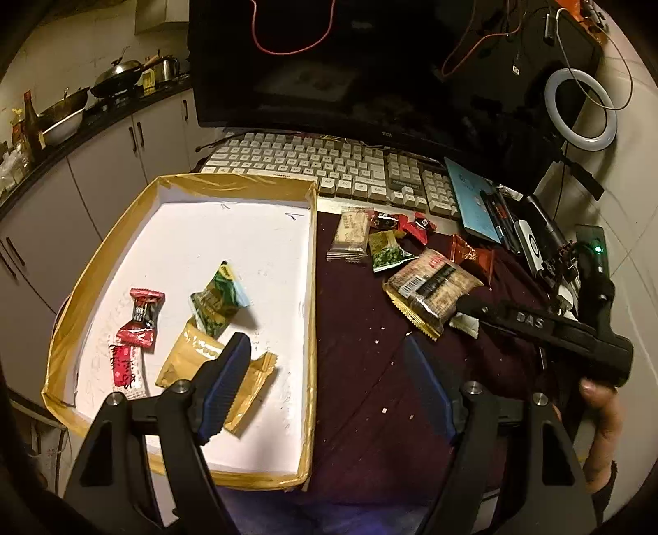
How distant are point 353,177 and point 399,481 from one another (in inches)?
14.16

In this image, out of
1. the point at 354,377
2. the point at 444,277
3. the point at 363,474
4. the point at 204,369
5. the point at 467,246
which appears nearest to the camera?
the point at 204,369

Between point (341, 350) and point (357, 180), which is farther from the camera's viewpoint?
point (357, 180)

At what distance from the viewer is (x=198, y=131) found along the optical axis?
1.222 metres

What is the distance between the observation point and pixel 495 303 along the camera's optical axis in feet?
0.838

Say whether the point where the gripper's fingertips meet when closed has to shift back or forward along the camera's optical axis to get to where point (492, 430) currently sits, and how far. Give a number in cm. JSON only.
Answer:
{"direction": "back", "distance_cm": 8.1}

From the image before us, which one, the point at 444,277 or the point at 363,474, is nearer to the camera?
the point at 363,474

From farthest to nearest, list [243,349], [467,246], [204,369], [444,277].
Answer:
1. [467,246]
2. [444,277]
3. [243,349]
4. [204,369]

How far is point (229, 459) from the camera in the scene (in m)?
0.127

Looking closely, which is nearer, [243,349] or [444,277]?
[243,349]

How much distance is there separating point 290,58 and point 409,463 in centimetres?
50.1

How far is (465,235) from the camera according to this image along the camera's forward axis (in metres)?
0.336

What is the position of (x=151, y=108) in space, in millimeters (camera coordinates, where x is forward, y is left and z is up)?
(770, 806, 749)

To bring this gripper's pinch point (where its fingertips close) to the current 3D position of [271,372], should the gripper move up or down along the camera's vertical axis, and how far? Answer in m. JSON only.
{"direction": "down", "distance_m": 0.037}

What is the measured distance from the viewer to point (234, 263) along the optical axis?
0.244 meters

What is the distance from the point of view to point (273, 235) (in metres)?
0.277

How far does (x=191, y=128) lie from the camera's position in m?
1.145

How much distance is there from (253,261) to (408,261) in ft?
0.536

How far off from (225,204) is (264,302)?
15.9 centimetres

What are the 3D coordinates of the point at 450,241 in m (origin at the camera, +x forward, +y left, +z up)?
(0.321, -0.172, 0.040)

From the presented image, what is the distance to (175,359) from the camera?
0.466ft

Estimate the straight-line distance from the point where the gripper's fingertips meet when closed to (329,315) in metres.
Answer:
0.092

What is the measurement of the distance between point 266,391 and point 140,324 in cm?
12.2

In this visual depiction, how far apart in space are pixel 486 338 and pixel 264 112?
0.463 meters

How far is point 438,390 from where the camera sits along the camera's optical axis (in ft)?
0.241

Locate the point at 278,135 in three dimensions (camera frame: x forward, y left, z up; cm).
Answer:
(37.4, 8.0, 22.6)

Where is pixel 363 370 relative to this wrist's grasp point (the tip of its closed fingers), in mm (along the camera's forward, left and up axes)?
(60, -30, -45)
